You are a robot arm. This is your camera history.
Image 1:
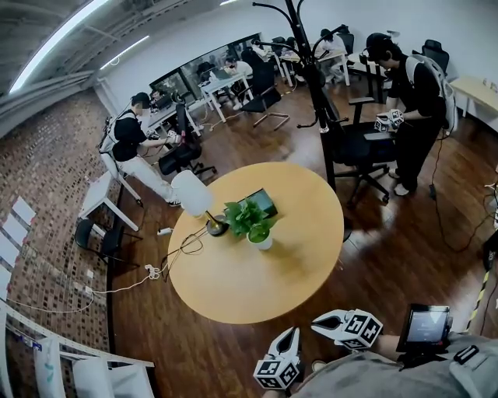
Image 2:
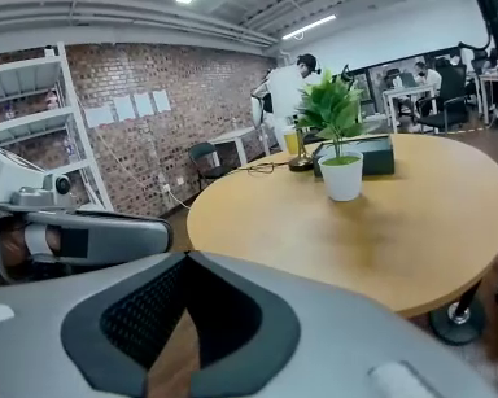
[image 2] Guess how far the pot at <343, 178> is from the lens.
That's 0.48 meters.
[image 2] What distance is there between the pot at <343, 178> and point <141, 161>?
Looks like 2.26 meters.
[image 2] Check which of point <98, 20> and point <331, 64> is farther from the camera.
The more distant is point <331, 64>.
